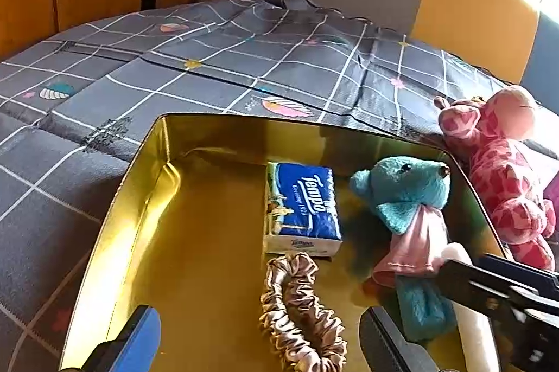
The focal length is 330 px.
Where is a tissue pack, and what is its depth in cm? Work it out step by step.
Location: (301, 216)
Edge pixels: (268, 208), (337, 212)
Size in pixels = √((337 - 268)² + (212 - 208)²) = 69 px
Real size ≈ 5.0 cm
Distance from the camera = focal length × real size / size in pixels = 330 × 5.0 / 69 = 23.9 cm
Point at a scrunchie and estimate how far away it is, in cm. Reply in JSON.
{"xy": [303, 319], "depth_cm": 20.1}
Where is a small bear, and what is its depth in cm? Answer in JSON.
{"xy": [411, 216], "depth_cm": 22.3}
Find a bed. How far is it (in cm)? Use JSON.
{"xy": [7, 167], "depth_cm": 27.0}
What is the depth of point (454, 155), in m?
0.392
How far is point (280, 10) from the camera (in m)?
0.790
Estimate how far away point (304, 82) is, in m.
0.458
